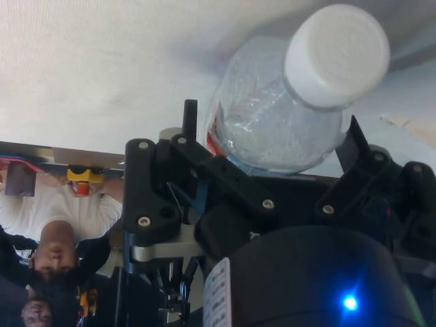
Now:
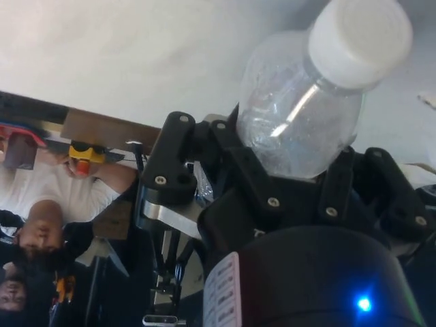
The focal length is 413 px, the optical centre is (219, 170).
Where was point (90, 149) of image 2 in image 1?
[88, 171]
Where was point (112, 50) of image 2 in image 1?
[50, 102]
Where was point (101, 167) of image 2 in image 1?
[106, 184]
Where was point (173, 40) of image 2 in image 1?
[105, 91]
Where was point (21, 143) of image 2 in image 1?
[19, 172]
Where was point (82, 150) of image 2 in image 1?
[79, 173]
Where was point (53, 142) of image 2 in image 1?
[53, 166]
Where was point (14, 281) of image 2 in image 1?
[38, 301]
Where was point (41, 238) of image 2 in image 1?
[55, 259]
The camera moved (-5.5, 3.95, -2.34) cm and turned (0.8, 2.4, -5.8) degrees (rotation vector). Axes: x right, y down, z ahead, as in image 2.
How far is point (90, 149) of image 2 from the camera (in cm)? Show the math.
In image 1: (88, 171)
Lens distortion: small
With the camera's turn undone = (88, 171) rotated by (-0.8, -2.4, 5.8) degrees = (69, 162)
Shift in x = 69 - 90 = -21 px
Pixels from centre = 69 - 219 = -150 px
Depth = (focal length × move right - pixels from centre × move ahead) / shift = (413 × (-5.5) - (-150) × (-2.34)) / (-21) = (-2271.5 - 351) / (-21) = -2622.5 / (-21) = 124.9 cm
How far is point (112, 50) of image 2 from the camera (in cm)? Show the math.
In image 1: (50, 102)
Lens distortion: small
With the camera's turn undone = (50, 102) rotated by (-0.8, -2.4, 5.8) degrees = (38, 89)
Shift in x = 38 - 112 = -74 px
Pixels from centre = 38 - 219 = -181 px
Depth = (focal length × move right - pixels from centre × move ahead) / shift = (413 × (-5.5) - (-181) × (-2.34)) / (-74) = (-2271.5 - 423.54) / (-74) = -2695.04 / (-74) = 36.4 cm
